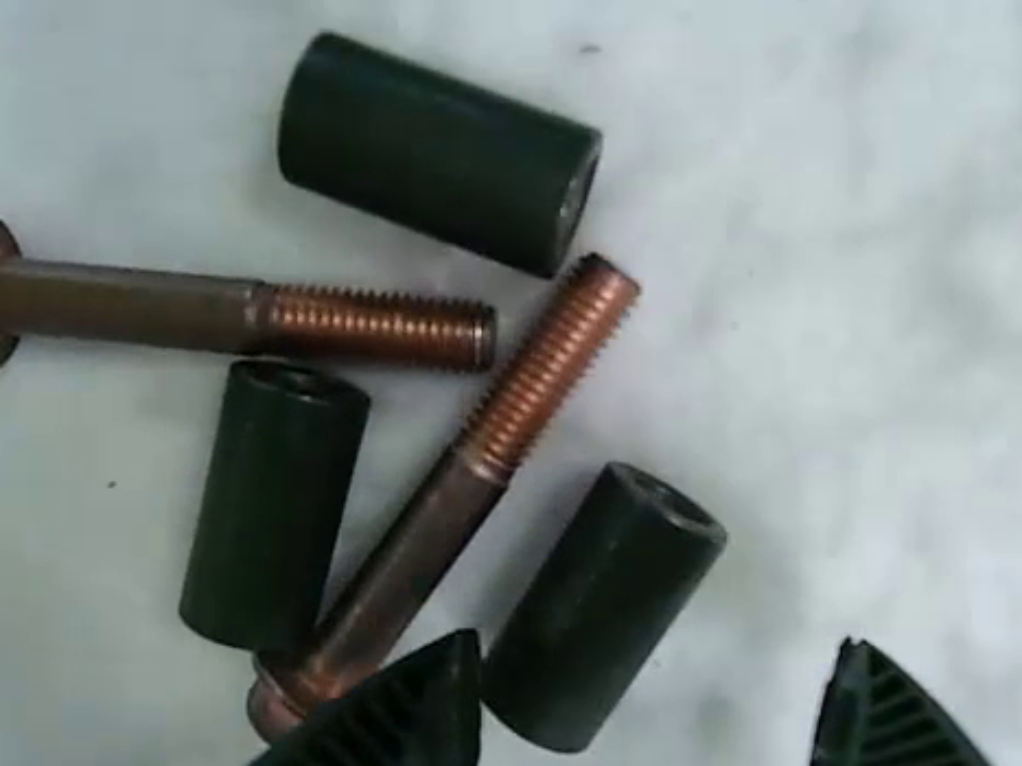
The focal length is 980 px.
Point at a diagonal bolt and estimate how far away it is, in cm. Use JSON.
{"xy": [449, 489], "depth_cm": 12.9}
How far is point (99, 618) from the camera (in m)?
0.146
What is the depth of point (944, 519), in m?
0.130
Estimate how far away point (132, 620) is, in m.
0.146
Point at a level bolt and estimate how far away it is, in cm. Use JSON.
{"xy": [187, 307], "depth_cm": 12.5}
